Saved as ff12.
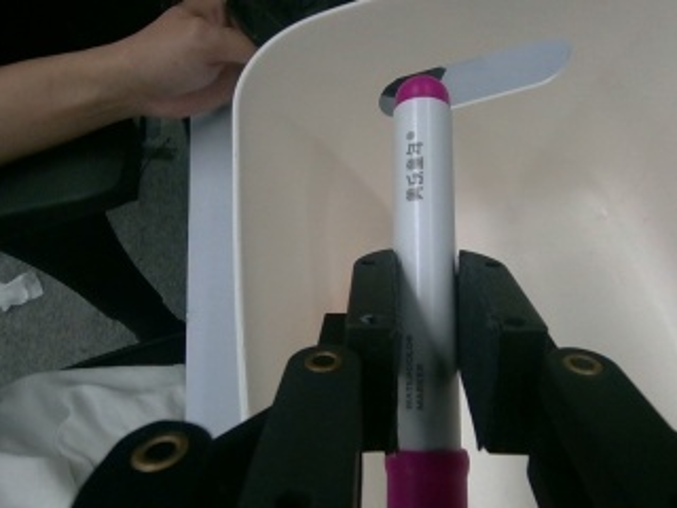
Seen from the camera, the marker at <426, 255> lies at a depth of 9.9 cm.
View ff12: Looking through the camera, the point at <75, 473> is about 32.8 cm away.
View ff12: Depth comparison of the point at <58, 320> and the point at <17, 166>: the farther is the point at <58, 320>.
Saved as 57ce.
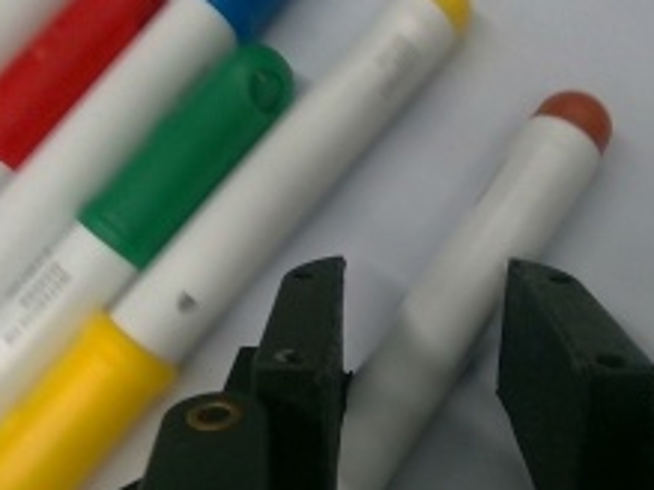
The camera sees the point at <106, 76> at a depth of 12.6 cm.
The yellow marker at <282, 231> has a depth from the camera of 11.7 cm.
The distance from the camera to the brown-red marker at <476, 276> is 11.1 cm.
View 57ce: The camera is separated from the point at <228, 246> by 11.4 cm.
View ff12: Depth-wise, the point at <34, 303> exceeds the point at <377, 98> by 99.9 cm.
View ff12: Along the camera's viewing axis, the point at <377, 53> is 17.9 cm out.
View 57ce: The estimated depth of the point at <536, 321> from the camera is 8.0 cm.
